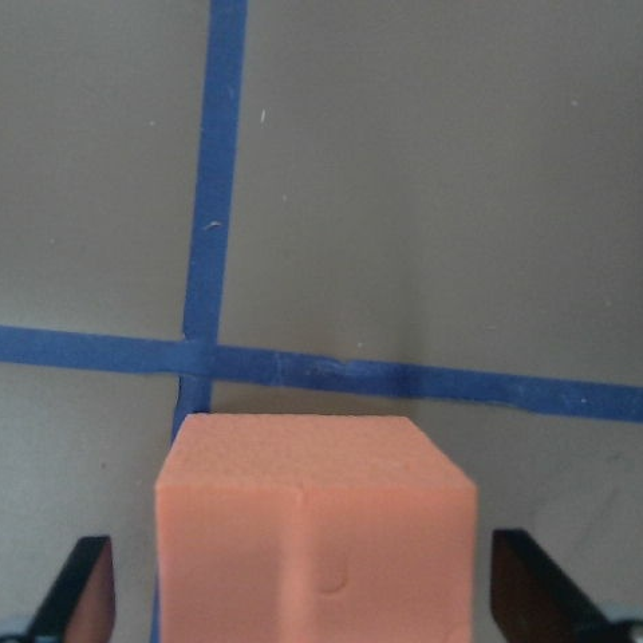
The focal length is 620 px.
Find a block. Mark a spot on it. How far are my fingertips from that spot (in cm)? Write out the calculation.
Where the fingertips would meet: pixel (298, 548), depth: about 16.0 cm
Block: pixel (310, 528), depth: about 11.0 cm
Forward = object depth - fingertip depth = 11.0 - 16.0 = -5.0 cm
Right of the fingertips: about -0.2 cm
Down from the fingertips: about -2.1 cm
Straight-line distance = sqrt(forward^2 + right^2 + down^2) = sqrt((-5.0)^2 + (-0.2)^2 + (-2.1)^2) = 5.4 cm
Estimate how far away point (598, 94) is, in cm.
16.5
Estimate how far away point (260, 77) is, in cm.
16.8
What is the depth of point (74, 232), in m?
0.171
